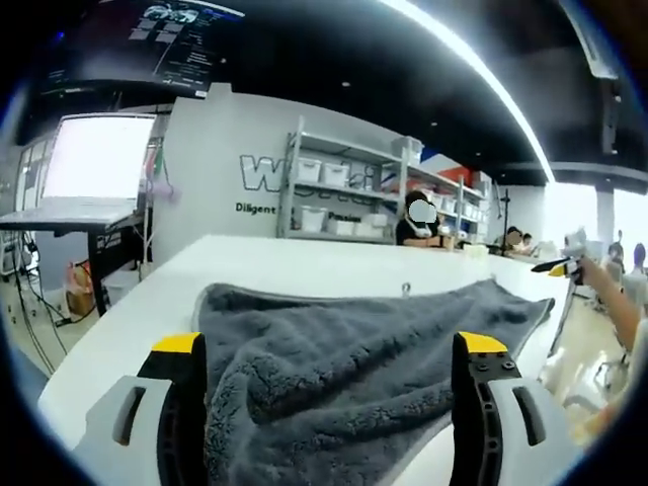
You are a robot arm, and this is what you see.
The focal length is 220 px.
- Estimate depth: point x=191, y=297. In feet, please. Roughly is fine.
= 1
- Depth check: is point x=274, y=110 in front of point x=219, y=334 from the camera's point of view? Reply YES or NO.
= NO
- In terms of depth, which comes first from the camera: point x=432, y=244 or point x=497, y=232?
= point x=432, y=244
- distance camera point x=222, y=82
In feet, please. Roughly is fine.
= 7
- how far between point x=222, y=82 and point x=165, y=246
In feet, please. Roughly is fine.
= 8
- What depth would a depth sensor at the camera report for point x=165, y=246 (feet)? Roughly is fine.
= 7
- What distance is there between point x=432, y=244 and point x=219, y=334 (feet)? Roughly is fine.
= 5
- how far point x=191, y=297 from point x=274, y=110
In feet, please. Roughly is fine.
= 10
